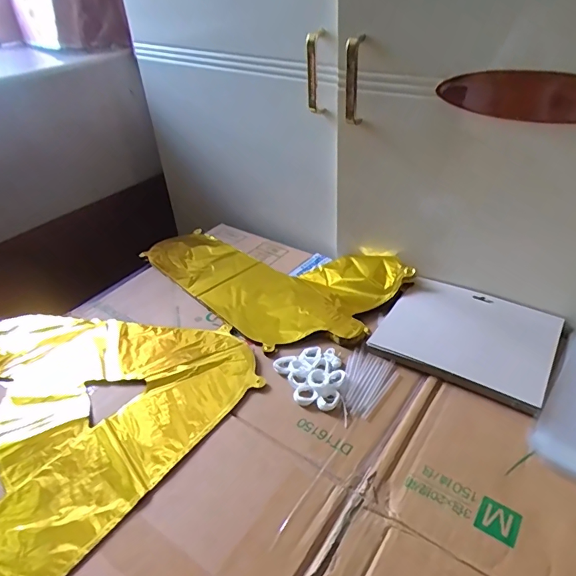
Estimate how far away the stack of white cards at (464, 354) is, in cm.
55.6
